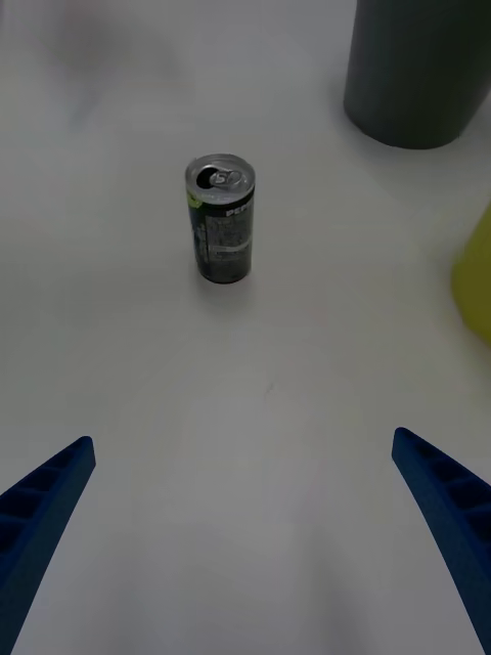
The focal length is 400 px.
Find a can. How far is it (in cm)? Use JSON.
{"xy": [219, 219], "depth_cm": 29.4}
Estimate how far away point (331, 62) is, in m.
0.552
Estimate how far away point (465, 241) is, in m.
0.404
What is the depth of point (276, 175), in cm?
44.1
